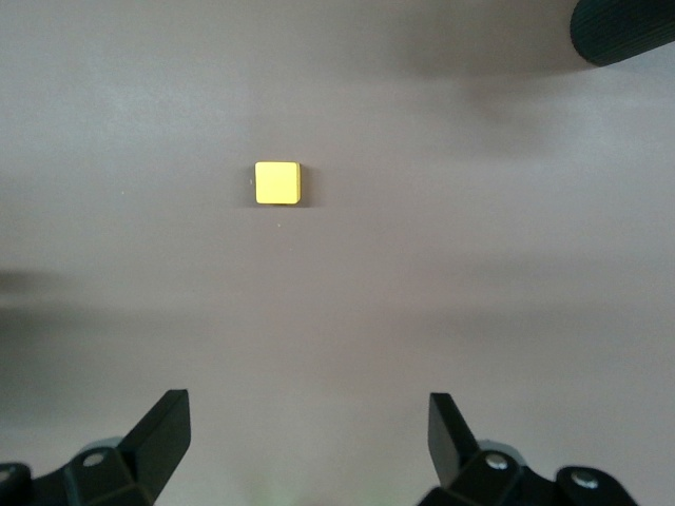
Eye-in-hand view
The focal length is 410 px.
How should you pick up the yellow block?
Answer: Grip it gently by opposite sides.
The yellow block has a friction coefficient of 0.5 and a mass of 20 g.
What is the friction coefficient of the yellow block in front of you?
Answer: The yellow block has a friction coefficient of 0.5.
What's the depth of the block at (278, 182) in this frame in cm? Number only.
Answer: 49.6
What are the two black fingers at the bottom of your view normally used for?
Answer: They are used for gripping and holding objects.
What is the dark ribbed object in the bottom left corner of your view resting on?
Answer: The dark ribbed object is actually in the top right corner, not the bottom left.
